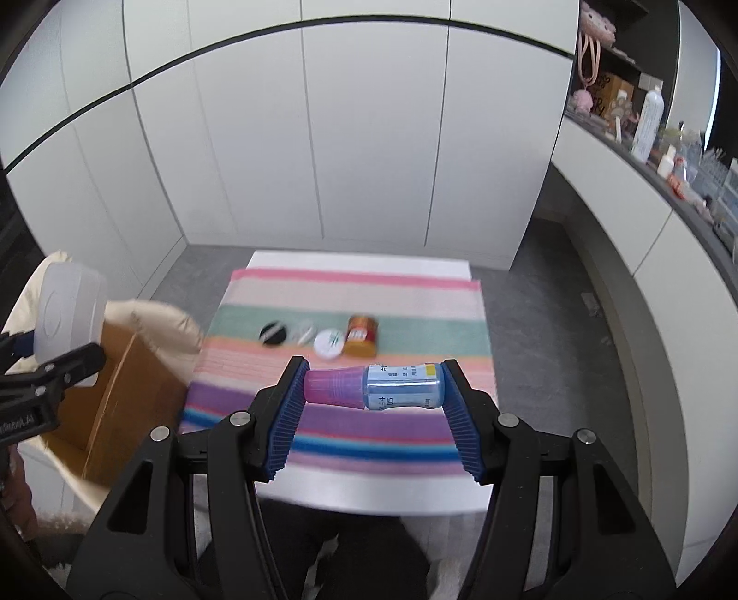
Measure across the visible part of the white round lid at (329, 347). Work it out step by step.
Actual size ≈ 5.9 cm
Endpoints: (329, 328), (329, 359)
Size in pixels = 359 - 328 = 31 px
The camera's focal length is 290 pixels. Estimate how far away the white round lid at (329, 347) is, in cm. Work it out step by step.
Depth = focal length * actual size / size in pixels = 290 * 5.9 / 31 = 55.2 cm
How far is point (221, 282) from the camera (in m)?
1.257
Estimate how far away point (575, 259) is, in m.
1.364
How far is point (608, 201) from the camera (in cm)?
52.1
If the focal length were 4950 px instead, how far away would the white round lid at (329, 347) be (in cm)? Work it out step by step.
Depth = focal length * actual size / size in pixels = 4950 * 5.9 / 31 = 942.1 cm
